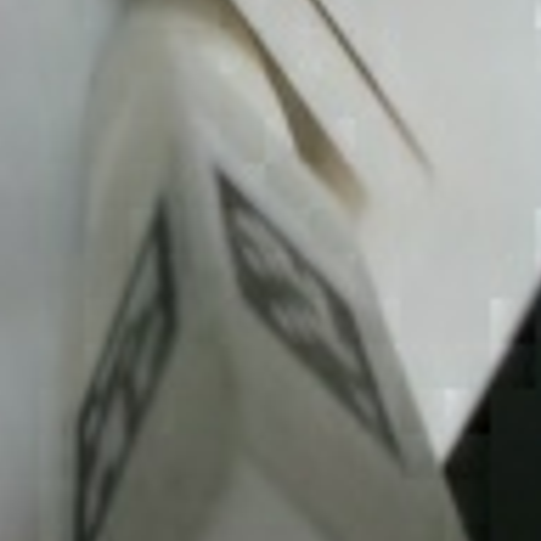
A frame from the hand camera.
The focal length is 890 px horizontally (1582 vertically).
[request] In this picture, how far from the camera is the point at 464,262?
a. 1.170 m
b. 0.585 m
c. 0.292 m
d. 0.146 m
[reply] d. 0.146 m
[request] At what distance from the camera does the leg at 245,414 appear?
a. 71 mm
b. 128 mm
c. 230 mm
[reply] a. 71 mm
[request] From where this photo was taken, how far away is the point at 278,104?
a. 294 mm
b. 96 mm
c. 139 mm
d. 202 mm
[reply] c. 139 mm
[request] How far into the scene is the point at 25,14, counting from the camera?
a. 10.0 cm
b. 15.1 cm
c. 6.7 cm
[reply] b. 15.1 cm
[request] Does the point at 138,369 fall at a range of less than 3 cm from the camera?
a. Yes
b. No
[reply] b. No
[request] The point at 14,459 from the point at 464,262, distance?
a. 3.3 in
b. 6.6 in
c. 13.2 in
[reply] a. 3.3 in
